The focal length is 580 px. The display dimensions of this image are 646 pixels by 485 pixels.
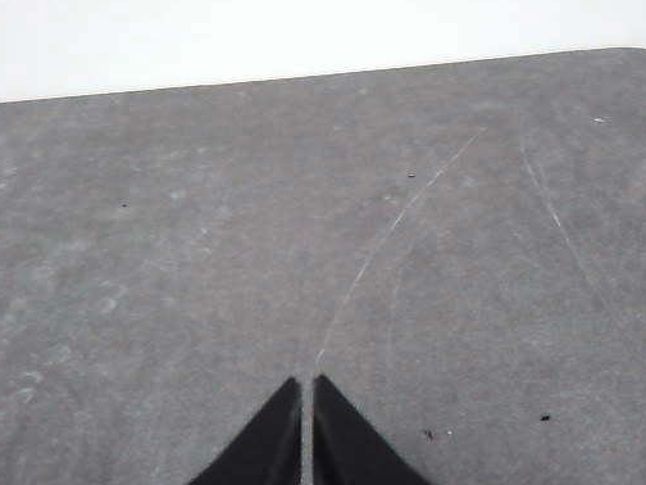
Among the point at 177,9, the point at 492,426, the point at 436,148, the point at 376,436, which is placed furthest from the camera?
the point at 177,9

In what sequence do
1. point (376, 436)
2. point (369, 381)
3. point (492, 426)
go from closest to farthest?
point (376, 436), point (492, 426), point (369, 381)

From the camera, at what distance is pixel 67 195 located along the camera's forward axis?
0.463 m

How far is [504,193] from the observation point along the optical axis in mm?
437

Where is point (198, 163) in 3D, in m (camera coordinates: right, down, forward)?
(-0.109, -0.069, 0.504)

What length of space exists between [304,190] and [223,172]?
0.259 feet

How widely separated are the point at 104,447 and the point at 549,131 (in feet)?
1.476

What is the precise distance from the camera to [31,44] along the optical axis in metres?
0.633

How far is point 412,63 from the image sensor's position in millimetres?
707

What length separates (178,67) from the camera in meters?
0.669

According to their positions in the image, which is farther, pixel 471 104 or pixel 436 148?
pixel 471 104

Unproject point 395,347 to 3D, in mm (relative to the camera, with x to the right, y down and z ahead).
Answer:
(38, 55, 301)

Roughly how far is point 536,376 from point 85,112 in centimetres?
54.0

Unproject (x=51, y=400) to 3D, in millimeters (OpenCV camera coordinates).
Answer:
(-132, 77, 276)

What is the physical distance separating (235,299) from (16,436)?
13.2cm

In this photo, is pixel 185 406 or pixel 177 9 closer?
pixel 185 406

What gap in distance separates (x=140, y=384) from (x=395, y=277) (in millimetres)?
159

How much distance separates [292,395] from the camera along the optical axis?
112 millimetres

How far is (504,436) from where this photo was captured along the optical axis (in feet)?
0.828

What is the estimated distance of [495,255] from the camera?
36.8 centimetres

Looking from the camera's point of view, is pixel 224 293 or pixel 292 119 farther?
pixel 292 119

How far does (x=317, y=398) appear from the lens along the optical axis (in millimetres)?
109

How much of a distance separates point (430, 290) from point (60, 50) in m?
0.522
